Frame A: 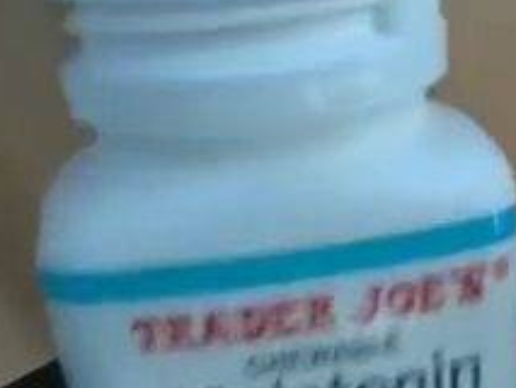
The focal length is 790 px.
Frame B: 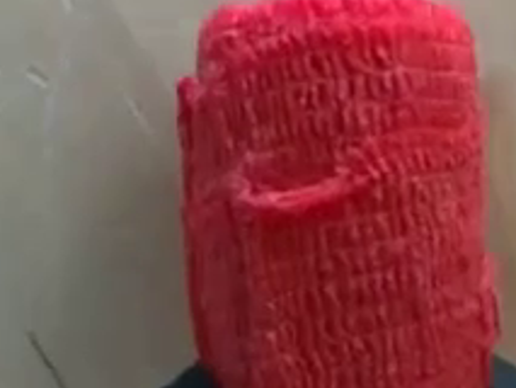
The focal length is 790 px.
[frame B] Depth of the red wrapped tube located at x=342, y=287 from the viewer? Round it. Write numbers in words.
Eight centimetres

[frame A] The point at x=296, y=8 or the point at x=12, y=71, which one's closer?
The point at x=296, y=8

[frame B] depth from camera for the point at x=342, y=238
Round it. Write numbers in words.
Eight centimetres

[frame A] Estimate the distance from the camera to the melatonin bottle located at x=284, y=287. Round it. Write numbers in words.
Seven centimetres

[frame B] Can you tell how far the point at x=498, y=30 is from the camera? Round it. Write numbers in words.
Twelve centimetres

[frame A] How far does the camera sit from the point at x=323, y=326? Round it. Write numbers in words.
Seven centimetres

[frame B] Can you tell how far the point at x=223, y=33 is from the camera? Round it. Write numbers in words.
Nine centimetres

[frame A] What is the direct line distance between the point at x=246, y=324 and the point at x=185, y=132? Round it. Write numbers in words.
Two centimetres

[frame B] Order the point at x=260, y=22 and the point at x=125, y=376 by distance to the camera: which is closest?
The point at x=260, y=22

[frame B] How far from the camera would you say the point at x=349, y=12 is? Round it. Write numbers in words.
Eight centimetres

